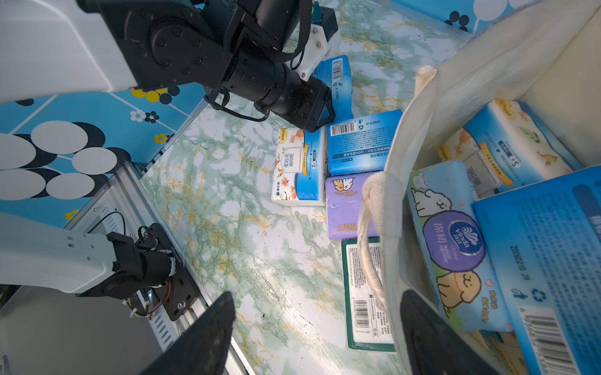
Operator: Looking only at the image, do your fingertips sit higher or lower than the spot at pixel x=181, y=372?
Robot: higher
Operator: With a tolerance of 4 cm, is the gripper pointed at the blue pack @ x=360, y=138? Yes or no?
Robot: no
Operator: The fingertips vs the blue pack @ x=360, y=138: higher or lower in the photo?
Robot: lower
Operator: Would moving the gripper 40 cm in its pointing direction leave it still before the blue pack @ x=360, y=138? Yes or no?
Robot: no
